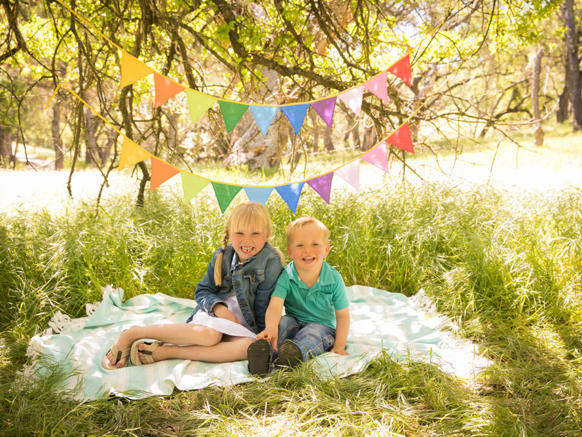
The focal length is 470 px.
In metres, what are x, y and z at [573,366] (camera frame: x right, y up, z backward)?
(1.53, -0.80, -2.57)

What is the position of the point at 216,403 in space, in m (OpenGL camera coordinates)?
(-0.36, -0.89, -2.27)

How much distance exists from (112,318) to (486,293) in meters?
2.57

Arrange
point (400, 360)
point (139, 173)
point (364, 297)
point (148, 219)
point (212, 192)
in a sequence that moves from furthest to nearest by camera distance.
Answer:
point (139, 173), point (212, 192), point (148, 219), point (364, 297), point (400, 360)

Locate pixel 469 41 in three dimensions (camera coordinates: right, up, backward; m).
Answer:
(2.86, 2.83, -7.58)

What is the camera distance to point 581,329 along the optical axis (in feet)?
9.65

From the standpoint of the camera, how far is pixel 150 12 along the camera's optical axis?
3848mm

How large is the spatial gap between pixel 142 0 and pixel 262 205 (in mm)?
1879

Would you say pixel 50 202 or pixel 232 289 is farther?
pixel 50 202

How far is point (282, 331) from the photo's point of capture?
270cm

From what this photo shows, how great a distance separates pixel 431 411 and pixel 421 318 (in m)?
1.10

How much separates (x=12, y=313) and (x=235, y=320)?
1.66 meters

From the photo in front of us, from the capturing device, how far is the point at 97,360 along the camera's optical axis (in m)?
2.68

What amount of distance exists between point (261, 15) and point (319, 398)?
685cm

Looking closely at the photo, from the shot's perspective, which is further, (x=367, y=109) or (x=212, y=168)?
(x=212, y=168)

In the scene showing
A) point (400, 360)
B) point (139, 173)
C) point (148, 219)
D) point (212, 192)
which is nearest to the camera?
point (400, 360)

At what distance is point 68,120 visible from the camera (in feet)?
12.8

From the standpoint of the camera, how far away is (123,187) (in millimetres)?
6547

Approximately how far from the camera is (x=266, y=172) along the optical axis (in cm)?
785

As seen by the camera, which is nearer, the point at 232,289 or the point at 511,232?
the point at 232,289

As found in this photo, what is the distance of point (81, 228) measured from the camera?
13.0ft

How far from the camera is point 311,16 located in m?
6.45

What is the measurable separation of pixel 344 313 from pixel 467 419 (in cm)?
85
